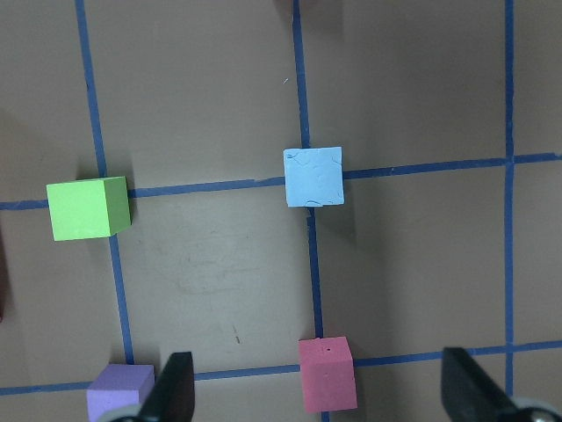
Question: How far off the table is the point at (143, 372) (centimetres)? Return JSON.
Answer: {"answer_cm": 1.8}

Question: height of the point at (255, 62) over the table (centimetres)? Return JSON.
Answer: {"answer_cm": 0.0}

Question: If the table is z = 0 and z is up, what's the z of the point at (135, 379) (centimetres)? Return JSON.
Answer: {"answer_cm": 3.2}

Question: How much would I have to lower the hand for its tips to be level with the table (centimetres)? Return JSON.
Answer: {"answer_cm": 33.0}

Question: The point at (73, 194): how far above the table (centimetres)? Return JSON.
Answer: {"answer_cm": 5.8}

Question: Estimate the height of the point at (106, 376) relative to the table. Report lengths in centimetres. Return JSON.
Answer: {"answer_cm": 2.8}

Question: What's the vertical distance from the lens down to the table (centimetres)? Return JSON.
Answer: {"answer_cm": 48.1}

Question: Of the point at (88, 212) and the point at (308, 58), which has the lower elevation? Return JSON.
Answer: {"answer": "point at (308, 58)"}

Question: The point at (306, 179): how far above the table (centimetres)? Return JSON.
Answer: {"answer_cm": 6.0}

